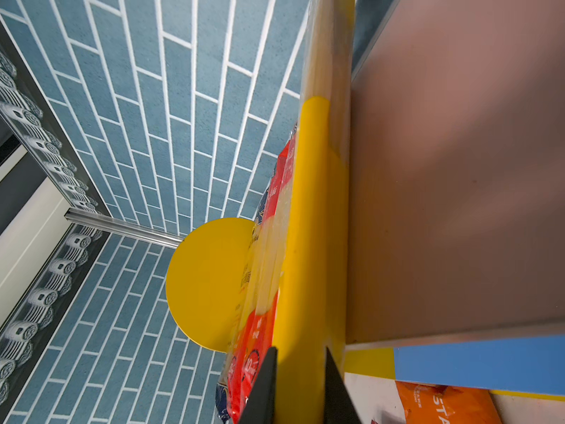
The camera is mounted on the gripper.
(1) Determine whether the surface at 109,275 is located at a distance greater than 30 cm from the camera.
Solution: Yep.
